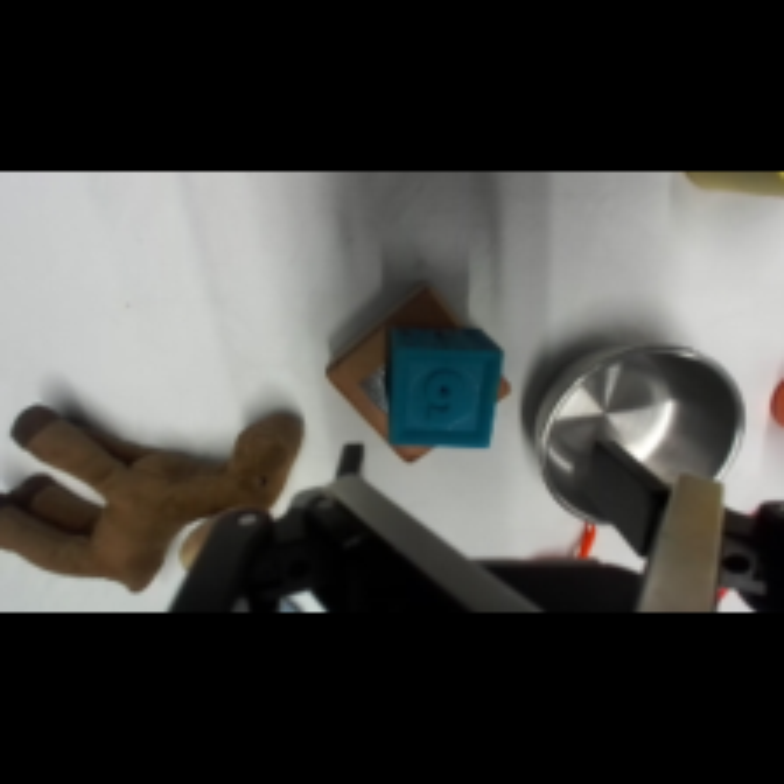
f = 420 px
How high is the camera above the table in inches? 11.7
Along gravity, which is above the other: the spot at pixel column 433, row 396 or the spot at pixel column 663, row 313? spot at pixel column 433, row 396
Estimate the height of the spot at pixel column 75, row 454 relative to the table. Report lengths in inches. 1.6
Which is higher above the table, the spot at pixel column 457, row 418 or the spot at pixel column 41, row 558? spot at pixel column 457, row 418
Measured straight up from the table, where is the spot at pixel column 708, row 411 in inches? 1.3
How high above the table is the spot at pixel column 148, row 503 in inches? 2.0
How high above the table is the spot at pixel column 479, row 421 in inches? 3.7
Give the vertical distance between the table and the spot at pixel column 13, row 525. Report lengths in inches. 1.7
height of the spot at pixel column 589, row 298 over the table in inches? 0.0
